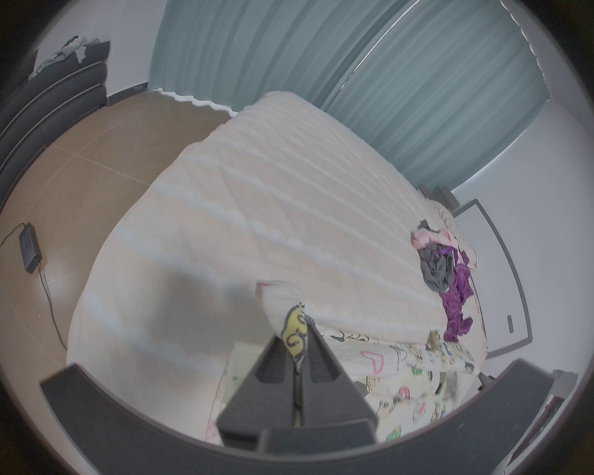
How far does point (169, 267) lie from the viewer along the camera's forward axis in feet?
0.406

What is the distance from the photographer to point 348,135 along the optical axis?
29.19 inches

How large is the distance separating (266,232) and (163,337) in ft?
0.500

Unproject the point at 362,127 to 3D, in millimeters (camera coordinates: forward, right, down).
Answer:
(1125, 546, -916)

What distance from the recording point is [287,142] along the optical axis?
0.351 metres

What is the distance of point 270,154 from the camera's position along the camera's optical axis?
290 mm

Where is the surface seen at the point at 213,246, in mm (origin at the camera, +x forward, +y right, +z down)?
(155, -86, 9)

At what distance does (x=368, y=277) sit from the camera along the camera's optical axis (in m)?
0.244

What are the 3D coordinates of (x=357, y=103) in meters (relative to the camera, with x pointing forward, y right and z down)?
(0.970, 0.466, -1.032)

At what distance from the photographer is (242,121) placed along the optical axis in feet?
1.057

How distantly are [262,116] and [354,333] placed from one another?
20.93 inches

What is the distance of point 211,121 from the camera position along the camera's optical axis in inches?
38.28

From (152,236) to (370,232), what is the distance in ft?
1.177

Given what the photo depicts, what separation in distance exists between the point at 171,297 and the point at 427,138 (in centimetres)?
187.8

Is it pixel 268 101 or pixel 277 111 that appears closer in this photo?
pixel 277 111

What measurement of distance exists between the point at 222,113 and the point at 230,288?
62.30 inches

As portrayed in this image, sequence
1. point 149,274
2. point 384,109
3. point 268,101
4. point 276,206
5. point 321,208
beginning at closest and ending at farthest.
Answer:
point 149,274, point 276,206, point 321,208, point 268,101, point 384,109

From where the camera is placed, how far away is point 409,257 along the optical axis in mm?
378

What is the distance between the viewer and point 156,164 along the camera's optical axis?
587 mm

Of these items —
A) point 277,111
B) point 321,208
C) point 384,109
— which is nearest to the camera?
point 321,208

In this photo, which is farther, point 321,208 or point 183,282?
point 321,208

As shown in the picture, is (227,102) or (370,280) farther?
(227,102)

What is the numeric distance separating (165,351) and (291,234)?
184mm
